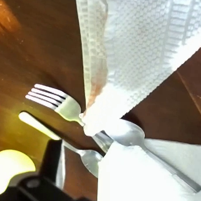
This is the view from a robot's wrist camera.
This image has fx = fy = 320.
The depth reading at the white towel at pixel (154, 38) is 11.5 inches.
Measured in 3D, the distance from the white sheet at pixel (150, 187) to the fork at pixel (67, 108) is 6.0 inches.
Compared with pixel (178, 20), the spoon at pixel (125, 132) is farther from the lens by 3.5 inches.
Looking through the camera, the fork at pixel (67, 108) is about 14.3 inches away.
